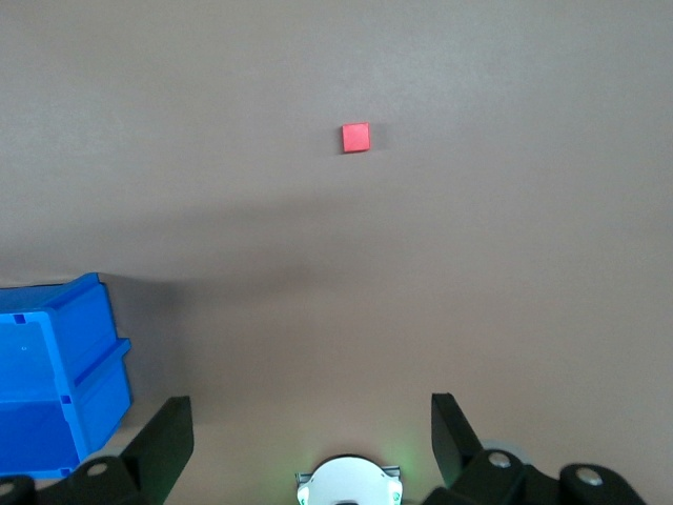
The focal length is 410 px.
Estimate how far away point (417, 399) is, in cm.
68.2
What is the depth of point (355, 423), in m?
0.699
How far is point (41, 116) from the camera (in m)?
0.565
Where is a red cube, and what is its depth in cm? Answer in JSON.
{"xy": [355, 134], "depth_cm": 53.6}
